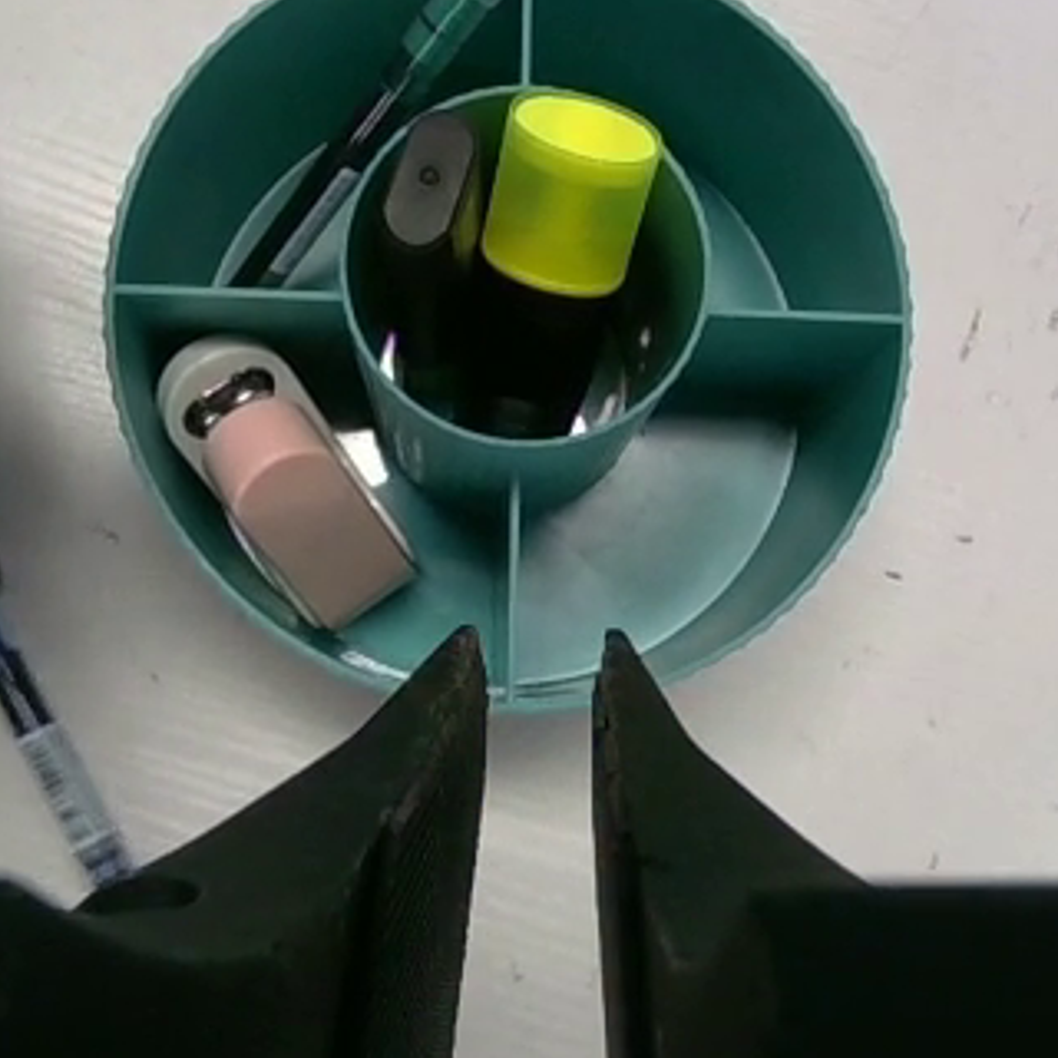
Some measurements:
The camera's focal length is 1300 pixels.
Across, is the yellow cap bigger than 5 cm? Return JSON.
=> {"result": false}
